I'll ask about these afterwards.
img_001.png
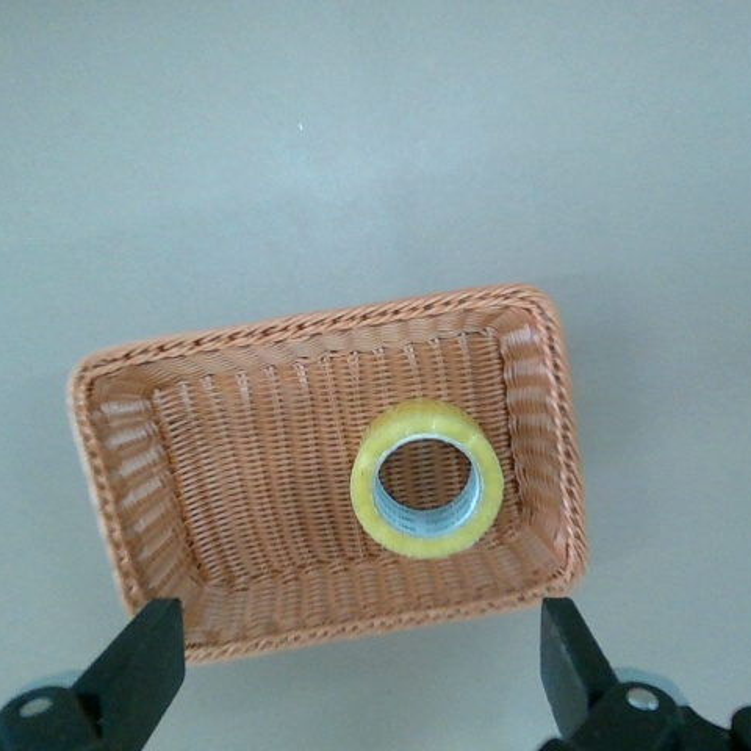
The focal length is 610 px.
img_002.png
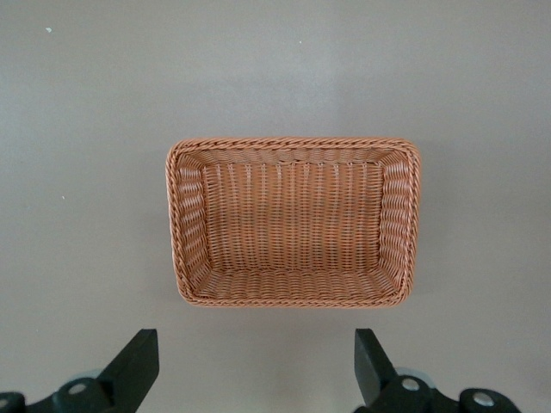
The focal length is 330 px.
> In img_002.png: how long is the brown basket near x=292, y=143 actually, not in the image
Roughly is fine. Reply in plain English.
It's about 340 millimetres long.
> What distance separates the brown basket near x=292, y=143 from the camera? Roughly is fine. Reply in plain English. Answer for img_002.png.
About 439 millimetres from the camera.
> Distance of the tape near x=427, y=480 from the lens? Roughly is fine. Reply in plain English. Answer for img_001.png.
The camera is 493 millimetres from the tape near x=427, y=480.
